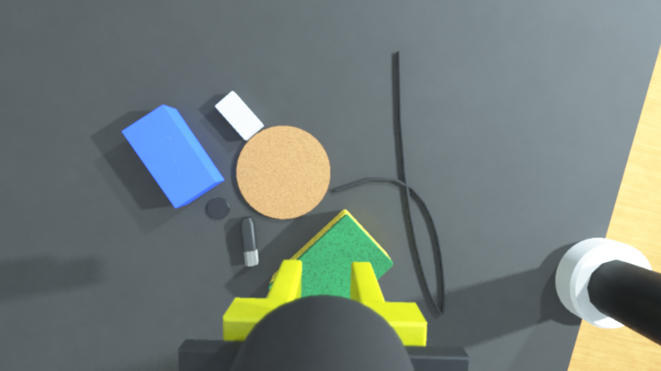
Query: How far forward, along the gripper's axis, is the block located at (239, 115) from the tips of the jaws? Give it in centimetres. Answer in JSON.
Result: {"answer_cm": 10.7}
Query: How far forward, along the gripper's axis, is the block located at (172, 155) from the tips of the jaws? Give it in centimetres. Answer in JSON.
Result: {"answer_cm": 9.3}
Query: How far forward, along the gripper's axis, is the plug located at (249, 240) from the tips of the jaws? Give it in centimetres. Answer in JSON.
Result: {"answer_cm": 10.6}
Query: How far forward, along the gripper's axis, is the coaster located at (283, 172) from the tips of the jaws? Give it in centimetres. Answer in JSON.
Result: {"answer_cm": 11.6}
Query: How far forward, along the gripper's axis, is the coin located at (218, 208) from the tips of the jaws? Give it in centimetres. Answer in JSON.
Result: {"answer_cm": 11.5}
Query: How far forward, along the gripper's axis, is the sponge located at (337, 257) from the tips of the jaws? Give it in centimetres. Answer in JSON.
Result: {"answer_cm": 9.3}
